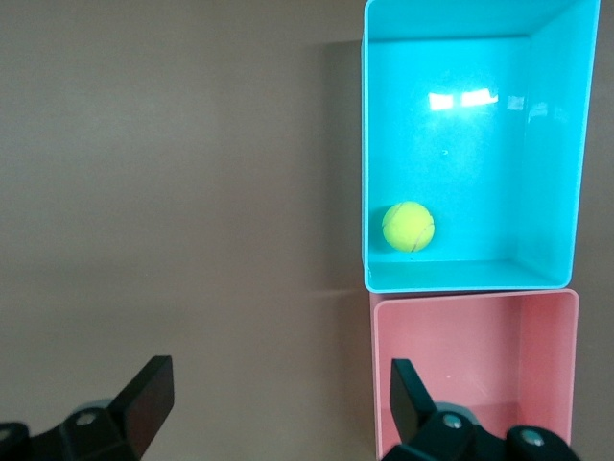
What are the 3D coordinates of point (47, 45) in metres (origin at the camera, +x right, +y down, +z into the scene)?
(-0.345, -0.246, 0.485)

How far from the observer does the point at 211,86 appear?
49.0cm

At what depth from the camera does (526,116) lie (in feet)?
1.61

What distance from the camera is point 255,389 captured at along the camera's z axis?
21.92 inches

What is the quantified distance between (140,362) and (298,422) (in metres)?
0.26

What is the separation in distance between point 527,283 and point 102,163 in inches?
22.51

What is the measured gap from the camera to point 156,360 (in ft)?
0.46

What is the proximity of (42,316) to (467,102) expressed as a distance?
2.216 ft

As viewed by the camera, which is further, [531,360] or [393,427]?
[393,427]

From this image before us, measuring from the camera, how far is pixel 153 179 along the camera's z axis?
510 mm

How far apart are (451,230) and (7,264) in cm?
63.7

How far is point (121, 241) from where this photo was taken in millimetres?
524

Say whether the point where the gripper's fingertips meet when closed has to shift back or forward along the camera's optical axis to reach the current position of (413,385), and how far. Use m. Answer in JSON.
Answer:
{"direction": "back", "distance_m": 0.040}

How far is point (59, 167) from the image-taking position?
51.0 cm

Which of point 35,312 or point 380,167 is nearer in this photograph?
point 380,167

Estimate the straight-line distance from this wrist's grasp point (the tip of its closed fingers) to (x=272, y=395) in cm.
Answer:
43.8

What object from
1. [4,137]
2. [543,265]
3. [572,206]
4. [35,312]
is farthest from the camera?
[35,312]

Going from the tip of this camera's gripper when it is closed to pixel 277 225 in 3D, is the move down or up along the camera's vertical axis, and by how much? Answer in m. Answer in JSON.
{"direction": "up", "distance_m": 0.069}

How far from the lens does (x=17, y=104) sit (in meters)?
0.50

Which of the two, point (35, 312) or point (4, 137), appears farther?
point (35, 312)

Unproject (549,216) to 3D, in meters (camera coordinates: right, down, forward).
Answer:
(0.297, -0.019, 0.456)

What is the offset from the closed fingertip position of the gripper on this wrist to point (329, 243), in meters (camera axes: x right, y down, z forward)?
(0.039, -0.044, 0.357)

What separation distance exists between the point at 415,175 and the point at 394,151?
0.04m

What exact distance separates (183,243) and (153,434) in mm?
414

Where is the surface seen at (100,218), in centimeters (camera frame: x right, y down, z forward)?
(-29.5, -1.9, 52.0)

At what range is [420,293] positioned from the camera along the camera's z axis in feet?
1.49

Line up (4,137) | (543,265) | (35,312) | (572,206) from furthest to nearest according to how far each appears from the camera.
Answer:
(35,312) → (4,137) → (543,265) → (572,206)
